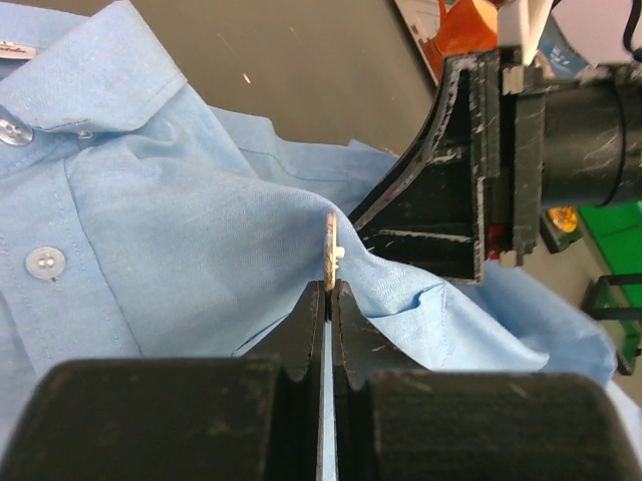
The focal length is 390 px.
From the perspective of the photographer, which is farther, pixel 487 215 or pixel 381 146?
pixel 381 146

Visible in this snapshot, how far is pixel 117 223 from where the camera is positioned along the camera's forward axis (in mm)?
156

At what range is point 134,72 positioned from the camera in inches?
7.08

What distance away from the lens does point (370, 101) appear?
0.332 meters

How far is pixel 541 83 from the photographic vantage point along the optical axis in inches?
5.93

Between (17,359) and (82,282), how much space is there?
3.3 cm

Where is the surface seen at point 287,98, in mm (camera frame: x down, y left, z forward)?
(-103, 28, 282)

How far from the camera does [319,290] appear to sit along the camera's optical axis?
5.15 inches

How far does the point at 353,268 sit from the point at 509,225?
0.074 m

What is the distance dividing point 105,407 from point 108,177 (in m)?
0.151

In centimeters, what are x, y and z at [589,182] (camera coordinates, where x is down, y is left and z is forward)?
(-2.5, -11.5, 16.9)

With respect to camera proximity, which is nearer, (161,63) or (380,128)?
(161,63)

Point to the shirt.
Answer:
[181, 251]

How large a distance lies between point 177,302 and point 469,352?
0.507 feet

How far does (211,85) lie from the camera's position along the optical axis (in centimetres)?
25.0

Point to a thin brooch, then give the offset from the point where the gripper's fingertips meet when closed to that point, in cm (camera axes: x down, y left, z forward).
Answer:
(330, 246), offset (-1.7, -0.1, -1.1)

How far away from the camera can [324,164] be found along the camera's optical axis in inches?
10.51

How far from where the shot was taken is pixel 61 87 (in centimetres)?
15.8
